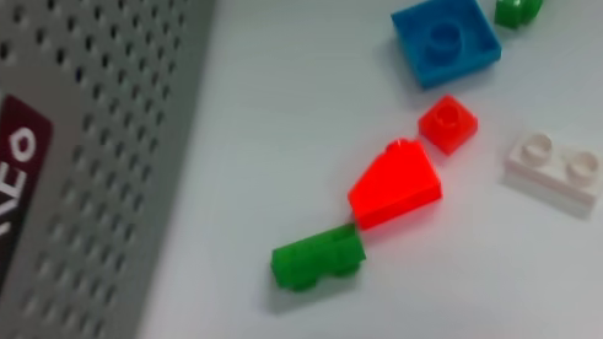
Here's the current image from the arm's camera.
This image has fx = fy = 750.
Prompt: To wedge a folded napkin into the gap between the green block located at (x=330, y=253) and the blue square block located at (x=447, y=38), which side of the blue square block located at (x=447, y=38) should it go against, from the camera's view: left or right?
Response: left

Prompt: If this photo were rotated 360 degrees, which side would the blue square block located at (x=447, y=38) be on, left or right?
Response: right

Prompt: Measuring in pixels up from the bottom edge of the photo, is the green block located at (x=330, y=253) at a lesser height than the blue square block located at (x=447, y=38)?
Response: yes

